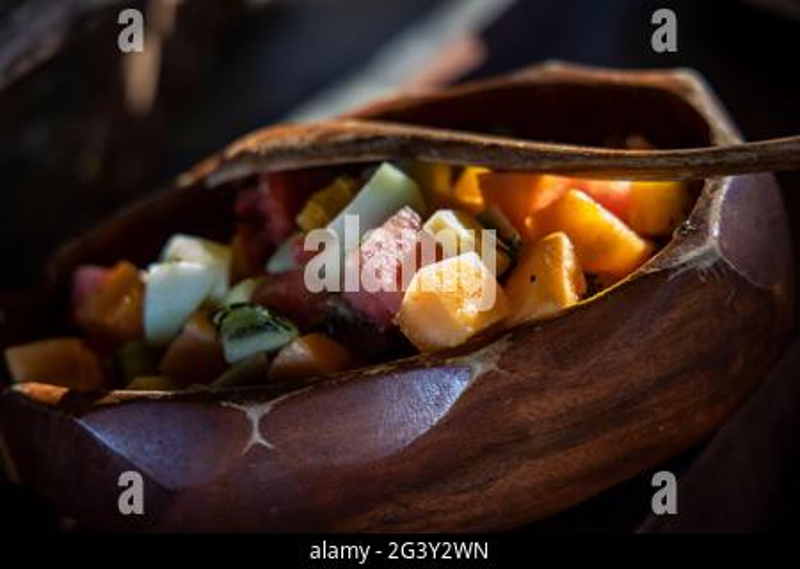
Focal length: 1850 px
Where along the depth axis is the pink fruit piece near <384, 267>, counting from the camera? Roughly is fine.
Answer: 36 cm
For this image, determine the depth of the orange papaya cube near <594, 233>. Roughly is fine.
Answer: 36 cm
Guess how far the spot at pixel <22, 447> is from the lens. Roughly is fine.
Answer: 38 cm
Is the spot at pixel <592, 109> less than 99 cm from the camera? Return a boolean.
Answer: True
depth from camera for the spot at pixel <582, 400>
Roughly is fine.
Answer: 35 cm
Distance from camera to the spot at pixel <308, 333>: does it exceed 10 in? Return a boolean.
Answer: True
